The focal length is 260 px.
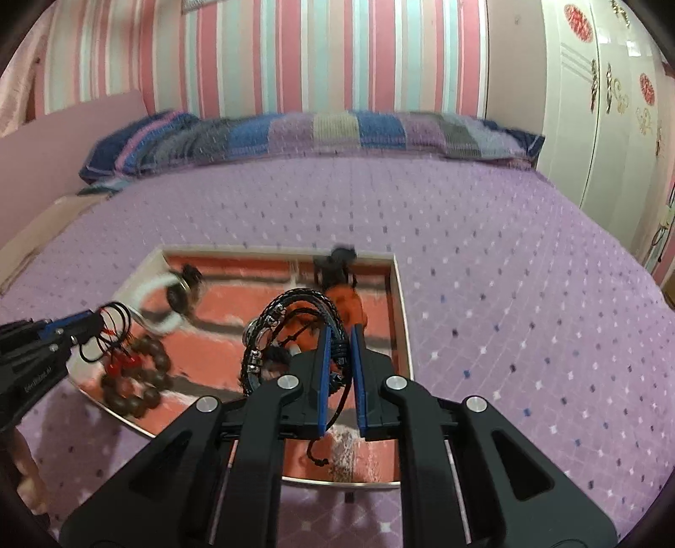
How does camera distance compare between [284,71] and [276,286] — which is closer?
[276,286]

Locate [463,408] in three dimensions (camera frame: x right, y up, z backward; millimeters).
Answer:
(38, -42, -63)

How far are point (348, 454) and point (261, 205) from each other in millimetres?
465

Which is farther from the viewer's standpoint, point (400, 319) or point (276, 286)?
point (276, 286)

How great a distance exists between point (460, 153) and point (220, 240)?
2.943ft

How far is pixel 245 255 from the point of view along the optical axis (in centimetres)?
31.6

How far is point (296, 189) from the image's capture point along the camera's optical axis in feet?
1.879

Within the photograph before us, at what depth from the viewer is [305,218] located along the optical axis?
44.7 centimetres

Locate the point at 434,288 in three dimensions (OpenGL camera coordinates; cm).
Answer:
(11.8, -2.5, -30.0)

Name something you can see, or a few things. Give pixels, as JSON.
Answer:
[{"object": "brown wooden bead bracelet", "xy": [139, 380]}]

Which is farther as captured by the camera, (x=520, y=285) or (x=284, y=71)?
(x=284, y=71)

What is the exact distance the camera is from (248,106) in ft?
4.262

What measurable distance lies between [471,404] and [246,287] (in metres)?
0.284

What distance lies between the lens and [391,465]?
0.481 ft

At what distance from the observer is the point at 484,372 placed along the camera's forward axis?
7.96 inches

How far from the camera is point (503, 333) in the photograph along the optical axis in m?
0.236

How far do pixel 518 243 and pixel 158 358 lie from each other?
540 mm

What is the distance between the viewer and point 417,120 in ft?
2.856
